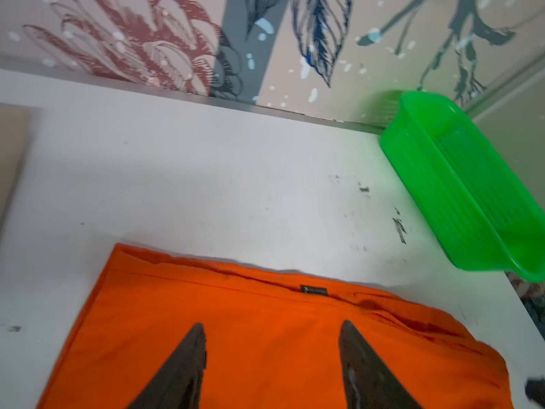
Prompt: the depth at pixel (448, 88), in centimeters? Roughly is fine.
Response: 54 centimeters

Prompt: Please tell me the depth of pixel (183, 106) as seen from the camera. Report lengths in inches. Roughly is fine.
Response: 13 inches

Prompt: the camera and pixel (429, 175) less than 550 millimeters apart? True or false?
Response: true

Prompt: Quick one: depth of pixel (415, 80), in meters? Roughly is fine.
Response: 0.49 meters

